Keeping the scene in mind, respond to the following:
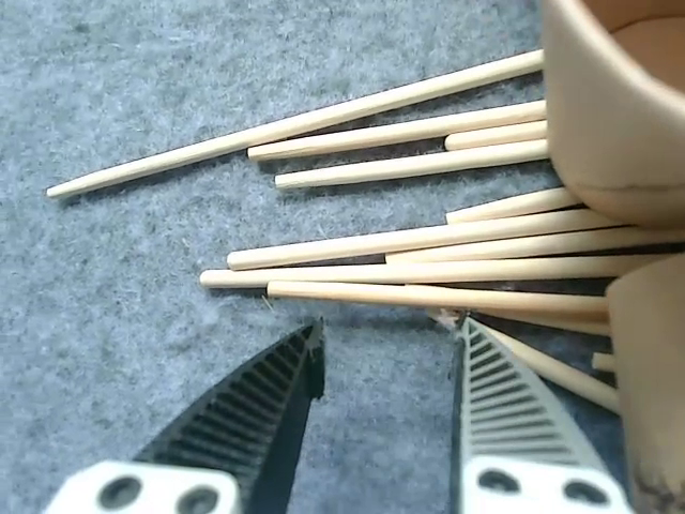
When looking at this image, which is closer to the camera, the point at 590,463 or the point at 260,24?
the point at 590,463

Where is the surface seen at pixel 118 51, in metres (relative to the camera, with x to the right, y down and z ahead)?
(-0.081, -0.074, 0.175)

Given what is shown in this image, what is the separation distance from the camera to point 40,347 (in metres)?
0.17

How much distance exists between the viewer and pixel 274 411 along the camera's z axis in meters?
0.09

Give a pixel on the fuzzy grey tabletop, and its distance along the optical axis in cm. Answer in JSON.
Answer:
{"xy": [128, 278], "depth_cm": 16.1}

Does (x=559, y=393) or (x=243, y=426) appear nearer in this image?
(x=243, y=426)

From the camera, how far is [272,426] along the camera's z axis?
90mm

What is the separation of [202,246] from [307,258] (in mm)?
37

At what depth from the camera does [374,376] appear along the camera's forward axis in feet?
0.46

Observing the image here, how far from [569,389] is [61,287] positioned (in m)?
0.16

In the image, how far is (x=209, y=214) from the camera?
15.8 cm

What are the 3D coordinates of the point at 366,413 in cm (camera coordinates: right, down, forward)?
(0.7, 4.5, 13.8)

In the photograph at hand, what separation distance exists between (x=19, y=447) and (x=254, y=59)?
5.96 inches

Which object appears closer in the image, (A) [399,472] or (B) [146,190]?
(A) [399,472]

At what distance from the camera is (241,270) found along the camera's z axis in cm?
14.9

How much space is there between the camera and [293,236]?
150 mm

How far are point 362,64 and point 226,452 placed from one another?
0.393 feet

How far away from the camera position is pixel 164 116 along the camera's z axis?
0.548 feet
